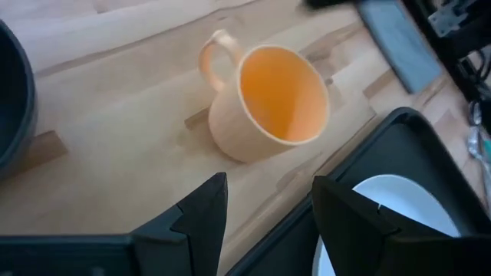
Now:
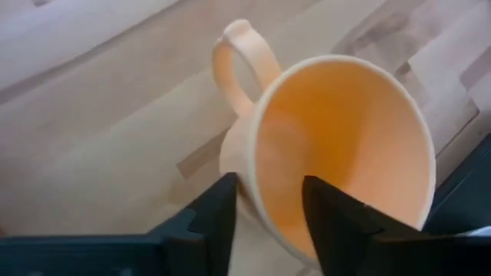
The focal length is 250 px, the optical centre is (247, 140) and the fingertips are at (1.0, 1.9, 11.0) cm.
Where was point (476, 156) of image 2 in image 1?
[371, 136]
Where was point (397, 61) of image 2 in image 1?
[324, 76]
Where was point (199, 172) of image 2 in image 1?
[198, 127]
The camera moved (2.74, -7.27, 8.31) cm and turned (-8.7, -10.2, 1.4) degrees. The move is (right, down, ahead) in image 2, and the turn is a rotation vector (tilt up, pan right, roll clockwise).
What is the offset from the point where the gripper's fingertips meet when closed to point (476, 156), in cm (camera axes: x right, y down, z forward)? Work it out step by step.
Same point in image 1: (371, 136)
Lens distortion: small
Corrected for the turn = (371, 136) rotated by (8.7, 10.2, -1.4) degrees = (435, 91)
Shift in y = 91 − 156 = -65 px
Pixels from centre = 91 − 140 = -49 px
Depth = (focal length × move down − pixels from centre × move ahead) / shift = (250 × (-7.27) − (-49) × 8.31) / (-65) = (-1817.5 − (-407.19)) / (-65) = -1410.31 / (-65) = 21.7 cm
Right of the camera ≈ 20.2 cm
Down from the camera ≈ 1.3 cm
From the fingertips = (right, down, depth) − fingertips = (20.2, 1.3, 21.7) − (1.0, 1.9, 11.0) = (19.2, -0.6, 10.7) cm
Would the fingertips close on that exact spot? no
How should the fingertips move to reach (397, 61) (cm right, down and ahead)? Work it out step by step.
Same point in image 1: (324, 76)
Lens distortion: small
Corrected for the turn = (324, 76) rotated by (8.7, 10.2, -1.4) degrees = (380, 24)
Shift in y = 24 − 61 = -37 px
Pixels from centre = 24 − 140 = -116 px
Depth = (focal length × move down − pixels from centre × move ahead) / shift = (250 × (-7.27) − (-116) × 8.31) / (-37) = (-1817.5 − (-963.96)) / (-37) = -853.54 / (-37) = 23.1 cm
Right of the camera ≈ 14.1 cm
Down from the camera ≈ -7.4 cm
From the fingertips = (right, down, depth) − fingertips = (14.1, -7.4, 23.1) − (1.0, 1.9, 11.0) = (13.1, -9.3, 12.1) cm
Would the fingertips close on that exact spot? no
